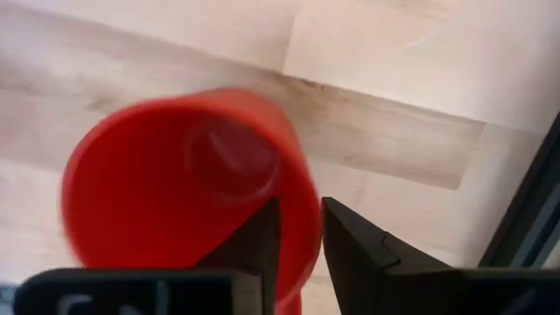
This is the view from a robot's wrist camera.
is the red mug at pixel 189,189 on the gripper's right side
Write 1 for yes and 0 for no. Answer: 0
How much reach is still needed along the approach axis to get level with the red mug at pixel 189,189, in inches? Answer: 1.7 in
